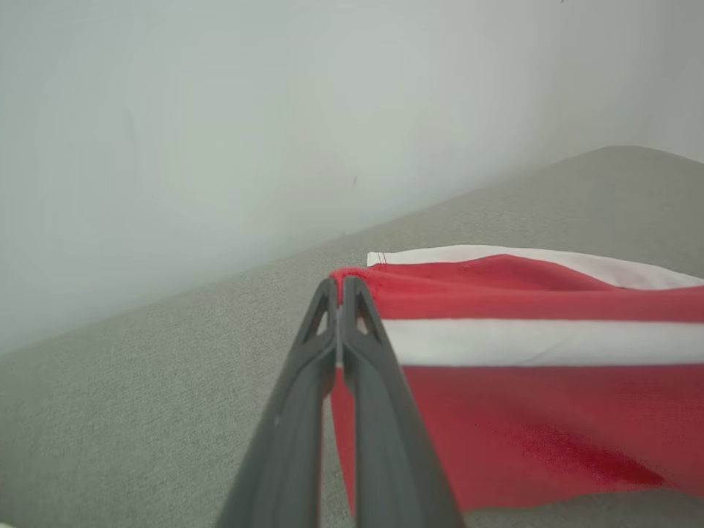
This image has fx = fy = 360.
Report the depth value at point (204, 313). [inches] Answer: 12.9 in.
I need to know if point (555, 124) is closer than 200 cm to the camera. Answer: Yes.
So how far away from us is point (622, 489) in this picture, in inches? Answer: 7.3 in.
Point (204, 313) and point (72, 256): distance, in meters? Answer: 0.234 m.
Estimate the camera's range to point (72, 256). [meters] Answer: 0.417 m.
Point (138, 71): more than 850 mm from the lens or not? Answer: No.
